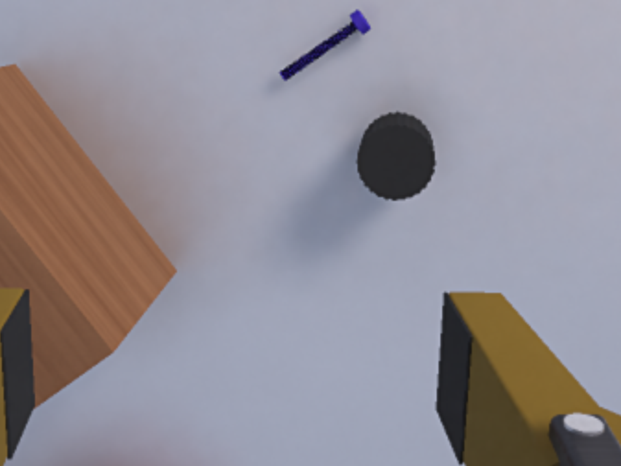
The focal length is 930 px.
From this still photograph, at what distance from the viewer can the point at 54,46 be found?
309 mm

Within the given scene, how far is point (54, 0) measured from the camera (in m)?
0.30

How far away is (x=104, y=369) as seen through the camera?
0.34 m

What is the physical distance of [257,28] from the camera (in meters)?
0.30

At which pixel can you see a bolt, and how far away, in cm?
(327, 45), 29.5 cm

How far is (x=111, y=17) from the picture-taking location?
11.99 inches

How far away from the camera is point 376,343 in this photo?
325 mm

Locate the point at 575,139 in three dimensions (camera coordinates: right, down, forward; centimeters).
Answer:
(8.3, -3.0, 30.1)

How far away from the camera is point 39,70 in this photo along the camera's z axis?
12.27 inches

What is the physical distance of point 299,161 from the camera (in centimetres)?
31.1

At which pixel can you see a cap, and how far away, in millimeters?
(397, 157), 280 millimeters
